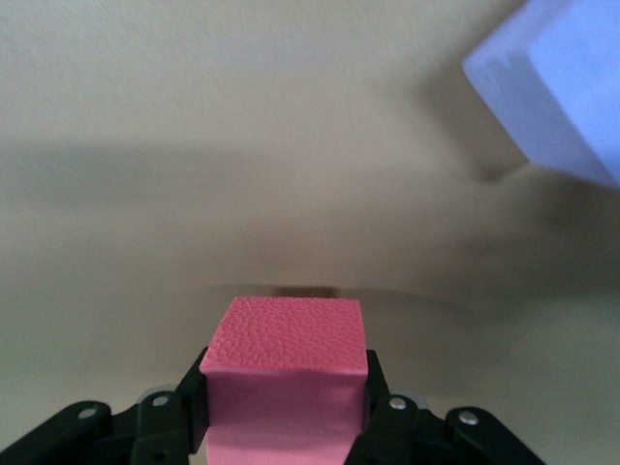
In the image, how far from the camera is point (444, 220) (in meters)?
0.191

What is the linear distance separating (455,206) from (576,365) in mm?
129

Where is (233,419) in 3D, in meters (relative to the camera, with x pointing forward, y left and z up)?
(0.134, 0.028, -0.066)

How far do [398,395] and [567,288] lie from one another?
0.141 meters

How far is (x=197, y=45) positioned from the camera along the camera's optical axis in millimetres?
165

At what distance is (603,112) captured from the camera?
0.380ft

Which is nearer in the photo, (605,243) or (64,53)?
(64,53)

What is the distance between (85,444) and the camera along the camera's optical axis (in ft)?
0.325

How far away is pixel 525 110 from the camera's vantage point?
142 mm

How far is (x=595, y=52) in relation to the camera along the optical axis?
110 millimetres

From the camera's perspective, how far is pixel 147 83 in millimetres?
171

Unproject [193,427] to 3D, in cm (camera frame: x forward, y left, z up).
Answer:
(12.2, 3.9, -6.2)

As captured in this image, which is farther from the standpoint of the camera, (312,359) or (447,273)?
(447,273)

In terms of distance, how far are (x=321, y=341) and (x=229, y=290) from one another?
0.081 meters

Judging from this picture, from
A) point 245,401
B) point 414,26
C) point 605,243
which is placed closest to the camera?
point 245,401

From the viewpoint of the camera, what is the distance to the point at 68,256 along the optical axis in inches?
7.99

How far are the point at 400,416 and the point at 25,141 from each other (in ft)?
0.677
